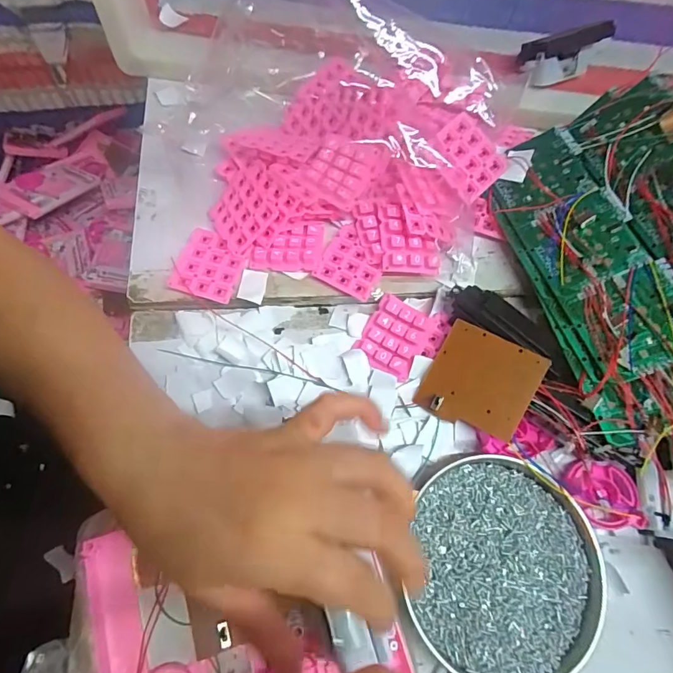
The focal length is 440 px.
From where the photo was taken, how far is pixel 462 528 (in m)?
0.316

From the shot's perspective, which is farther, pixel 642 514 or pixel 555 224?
pixel 555 224

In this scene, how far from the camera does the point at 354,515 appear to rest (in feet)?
0.628

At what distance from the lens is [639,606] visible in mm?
320

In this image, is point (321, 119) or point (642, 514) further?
point (321, 119)

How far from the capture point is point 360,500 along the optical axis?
0.195 metres

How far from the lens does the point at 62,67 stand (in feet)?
3.306

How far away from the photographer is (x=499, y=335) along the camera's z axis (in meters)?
0.344

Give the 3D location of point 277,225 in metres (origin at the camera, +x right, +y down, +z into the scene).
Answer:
(-0.048, -0.090, 0.358)

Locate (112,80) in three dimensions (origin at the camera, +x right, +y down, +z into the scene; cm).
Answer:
(-54.1, -61.8, 104.9)

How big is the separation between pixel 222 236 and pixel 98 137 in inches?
36.73

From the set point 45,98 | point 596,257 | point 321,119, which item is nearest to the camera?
point 596,257

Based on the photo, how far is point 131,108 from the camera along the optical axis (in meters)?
1.132

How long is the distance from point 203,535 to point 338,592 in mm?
59

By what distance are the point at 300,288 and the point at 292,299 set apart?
0.011 metres

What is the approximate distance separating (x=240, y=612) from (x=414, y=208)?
0.986 ft

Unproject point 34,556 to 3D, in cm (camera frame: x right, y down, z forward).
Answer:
(-24.5, 17.9, 35.1)

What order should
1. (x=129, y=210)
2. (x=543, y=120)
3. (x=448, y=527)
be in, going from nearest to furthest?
(x=448, y=527) → (x=543, y=120) → (x=129, y=210)

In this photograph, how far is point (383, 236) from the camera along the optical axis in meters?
0.367

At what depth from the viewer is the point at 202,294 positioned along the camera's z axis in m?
0.344

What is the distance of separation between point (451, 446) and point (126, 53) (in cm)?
46.9

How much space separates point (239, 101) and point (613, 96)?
1.094ft

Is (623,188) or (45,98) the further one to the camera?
(45,98)
